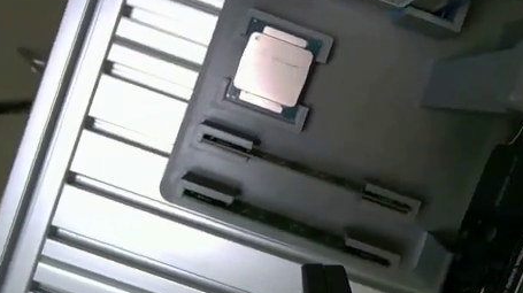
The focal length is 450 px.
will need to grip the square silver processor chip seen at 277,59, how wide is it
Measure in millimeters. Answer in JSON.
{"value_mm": 42}
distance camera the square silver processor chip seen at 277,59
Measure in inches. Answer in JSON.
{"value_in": 11.1}
